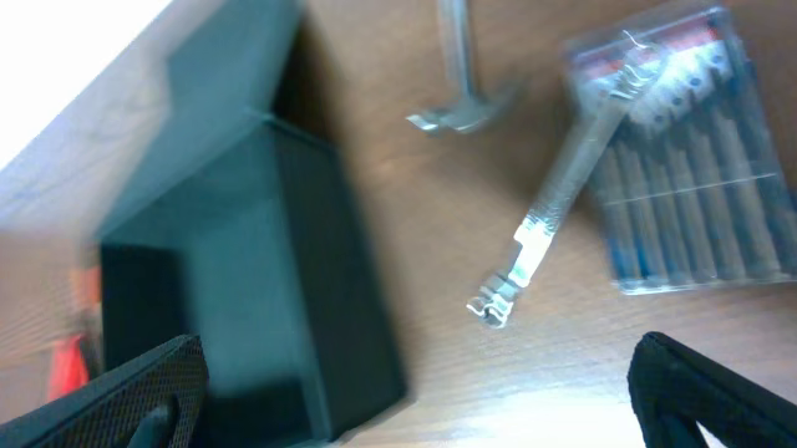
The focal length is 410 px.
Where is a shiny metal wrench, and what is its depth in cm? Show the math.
Pixel: (588, 138)
Opposite edges: (486, 322), (649, 45)
Apparent size = √((649 - 486)² + (322 - 45)²) = 321 px
Real size ≈ 17.7 cm
Depth = focal length × real size / apparent size = 410 × 17.7 / 321 = 22.6 cm
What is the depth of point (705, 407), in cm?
6.9
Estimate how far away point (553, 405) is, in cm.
21.3
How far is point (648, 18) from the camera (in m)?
0.219
